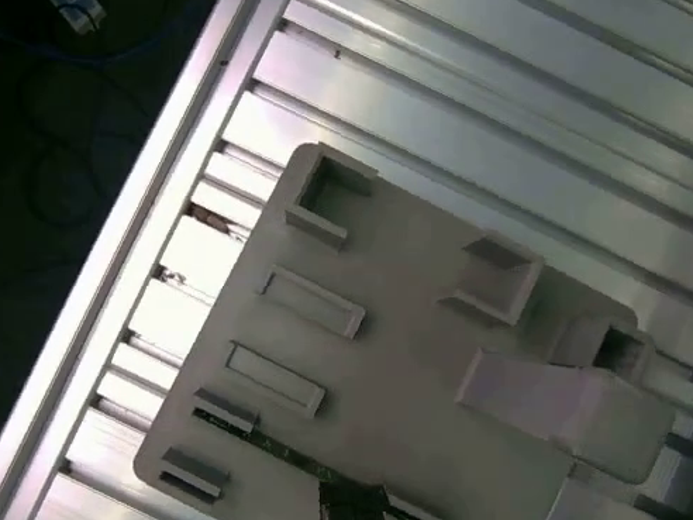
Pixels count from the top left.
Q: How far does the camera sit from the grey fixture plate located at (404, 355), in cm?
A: 30.7 cm
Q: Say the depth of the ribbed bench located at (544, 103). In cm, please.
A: 33.7 cm
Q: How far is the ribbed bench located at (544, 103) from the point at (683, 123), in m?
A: 0.084 m
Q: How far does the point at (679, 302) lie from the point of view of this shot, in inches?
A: 13.0 in
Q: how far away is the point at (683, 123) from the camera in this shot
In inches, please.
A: 13.5 in
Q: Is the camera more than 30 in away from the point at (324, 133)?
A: no
